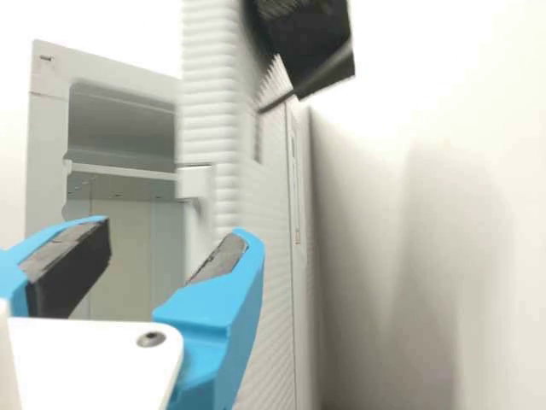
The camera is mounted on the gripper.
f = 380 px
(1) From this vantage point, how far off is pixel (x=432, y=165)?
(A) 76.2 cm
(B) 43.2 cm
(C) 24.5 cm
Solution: B
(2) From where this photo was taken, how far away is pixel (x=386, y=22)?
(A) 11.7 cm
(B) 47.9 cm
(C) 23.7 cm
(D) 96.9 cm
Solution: B
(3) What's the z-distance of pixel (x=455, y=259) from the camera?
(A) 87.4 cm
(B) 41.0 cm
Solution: B
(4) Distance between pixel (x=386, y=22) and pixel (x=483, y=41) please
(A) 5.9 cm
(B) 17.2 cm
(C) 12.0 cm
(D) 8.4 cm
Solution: C
